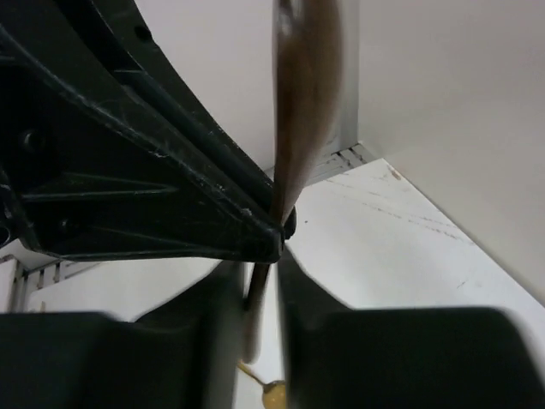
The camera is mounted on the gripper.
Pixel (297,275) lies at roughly 10.3 cm from the camera.
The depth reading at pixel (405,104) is 54.5 cm.
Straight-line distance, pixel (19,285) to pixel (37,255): 6.5 cm.
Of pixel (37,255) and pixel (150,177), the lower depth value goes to pixel (150,177).
